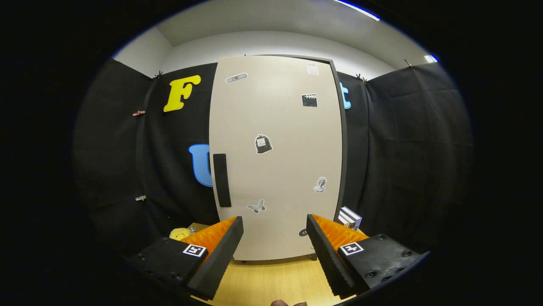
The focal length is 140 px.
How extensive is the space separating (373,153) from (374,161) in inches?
2.18

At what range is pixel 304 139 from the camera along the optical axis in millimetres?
285

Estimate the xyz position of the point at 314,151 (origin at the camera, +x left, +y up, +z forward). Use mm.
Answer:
(-84, 17, 290)

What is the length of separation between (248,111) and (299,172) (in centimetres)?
17.8

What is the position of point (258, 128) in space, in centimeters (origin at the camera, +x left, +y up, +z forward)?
(3.3, 6.9, 26.7)

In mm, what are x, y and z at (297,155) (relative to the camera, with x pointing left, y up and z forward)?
(-47, 7, 285)

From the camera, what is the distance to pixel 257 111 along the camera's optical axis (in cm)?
26.4

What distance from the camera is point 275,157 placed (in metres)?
0.277

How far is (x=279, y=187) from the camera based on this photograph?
0.284 metres

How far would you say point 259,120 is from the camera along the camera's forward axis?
0.873 ft

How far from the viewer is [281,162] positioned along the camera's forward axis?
280 millimetres

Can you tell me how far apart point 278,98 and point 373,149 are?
2.491 feet

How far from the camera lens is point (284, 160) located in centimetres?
28.1

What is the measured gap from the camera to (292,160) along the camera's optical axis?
0.930 feet

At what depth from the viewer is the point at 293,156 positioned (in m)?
0.283
